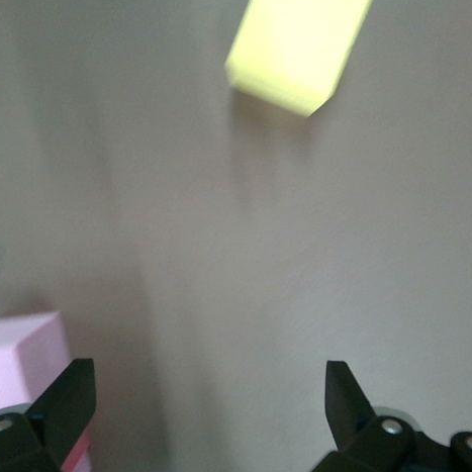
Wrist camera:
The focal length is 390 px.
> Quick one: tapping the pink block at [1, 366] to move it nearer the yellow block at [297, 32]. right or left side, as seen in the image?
left
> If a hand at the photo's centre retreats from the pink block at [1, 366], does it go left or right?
right
